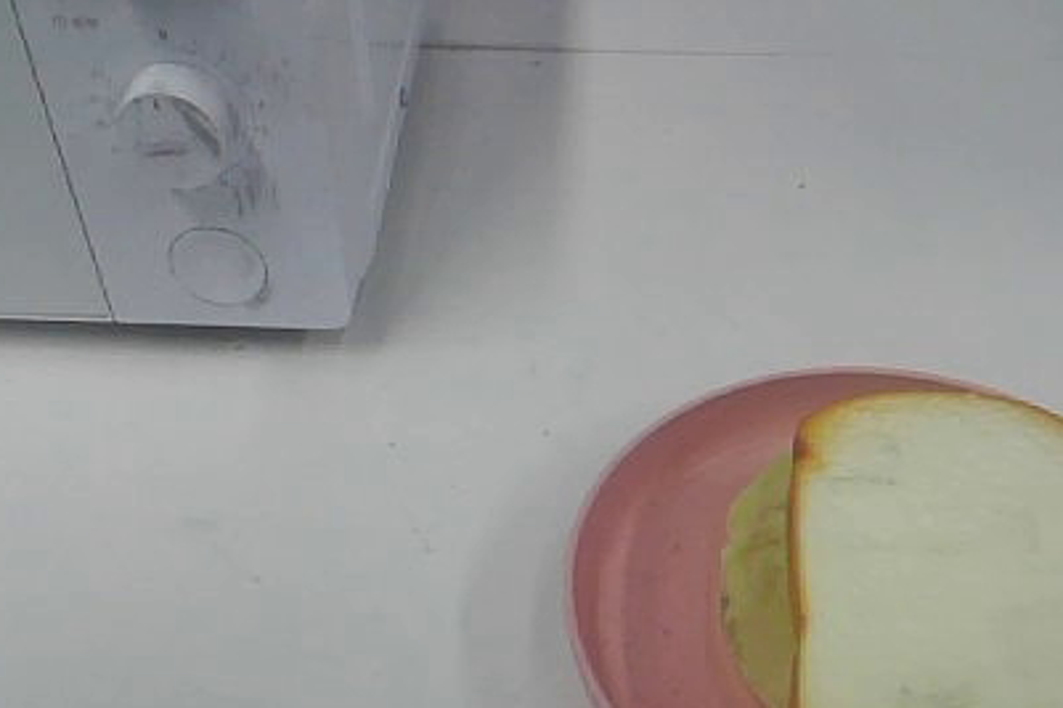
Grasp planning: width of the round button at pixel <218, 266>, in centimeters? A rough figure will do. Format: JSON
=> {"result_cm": 4}
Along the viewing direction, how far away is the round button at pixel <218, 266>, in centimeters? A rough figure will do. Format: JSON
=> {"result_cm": 50}
